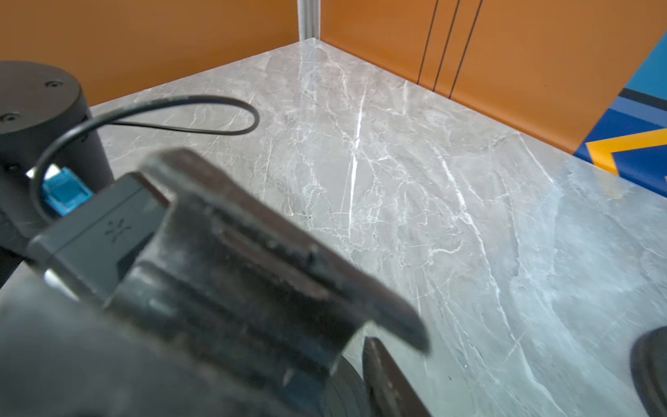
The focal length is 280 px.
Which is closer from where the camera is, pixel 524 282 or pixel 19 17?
pixel 524 282

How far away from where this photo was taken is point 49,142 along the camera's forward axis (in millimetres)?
103

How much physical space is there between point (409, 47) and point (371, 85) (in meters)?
0.111

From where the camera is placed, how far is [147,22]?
48.7 centimetres

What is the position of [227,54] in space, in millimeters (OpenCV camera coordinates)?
(-252, -339, 619)

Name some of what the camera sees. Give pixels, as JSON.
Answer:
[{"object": "black microphone clip", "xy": [245, 279]}]

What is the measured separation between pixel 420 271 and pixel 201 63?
612mm

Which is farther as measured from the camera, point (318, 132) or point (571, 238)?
point (318, 132)

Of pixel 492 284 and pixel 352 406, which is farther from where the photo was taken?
pixel 492 284

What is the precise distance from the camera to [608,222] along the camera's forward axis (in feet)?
1.093

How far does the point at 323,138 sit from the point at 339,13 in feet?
1.299

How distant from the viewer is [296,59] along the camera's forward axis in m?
0.600

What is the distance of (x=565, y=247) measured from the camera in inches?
12.15

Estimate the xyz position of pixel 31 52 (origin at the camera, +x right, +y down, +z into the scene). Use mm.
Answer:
(-503, -242, 404)

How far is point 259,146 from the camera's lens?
40.1cm

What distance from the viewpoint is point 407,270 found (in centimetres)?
28.2

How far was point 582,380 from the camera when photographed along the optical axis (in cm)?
23.3

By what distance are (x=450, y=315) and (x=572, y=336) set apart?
0.307 feet
